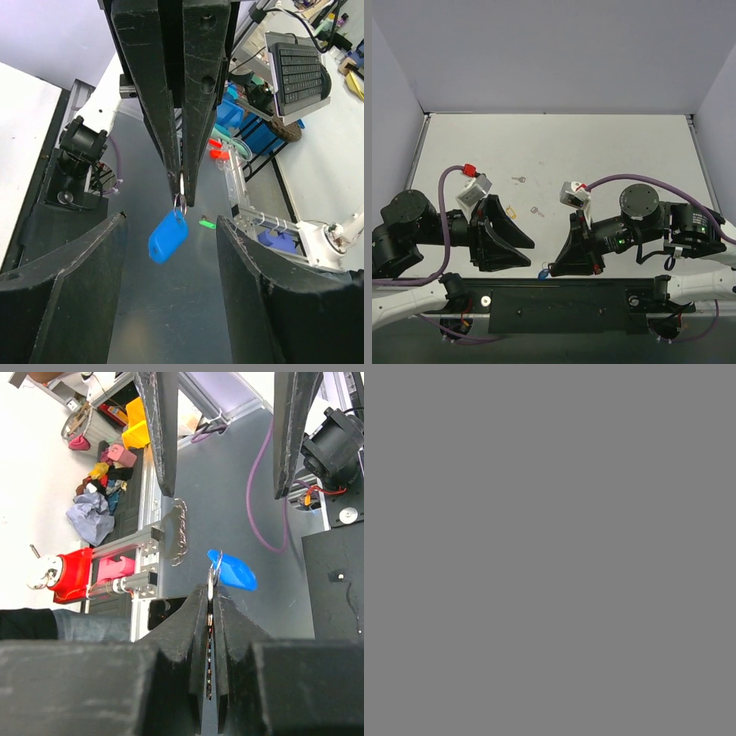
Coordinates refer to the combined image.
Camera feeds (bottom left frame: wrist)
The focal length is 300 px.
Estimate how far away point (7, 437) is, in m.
2.08
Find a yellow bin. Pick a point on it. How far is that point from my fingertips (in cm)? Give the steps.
Where the fingertips would meet: pixel (210, 590), depth ~ 14.9 cm
Yellow bin: pixel (138, 421), depth ~ 89.9 cm
Forward = object depth - fingertip depth = 89.9 - 14.9 = 75.0 cm
Right of the fingertips ~ -23.2 cm
Down from the fingertips ~ -41.7 cm
Total distance = sqrt(forward**2 + right**2 + down**2) = sqrt(75.0**2 + (-23.2)**2 + (-41.7)**2) = 88.9 cm
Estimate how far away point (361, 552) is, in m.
0.48
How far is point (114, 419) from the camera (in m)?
2.54
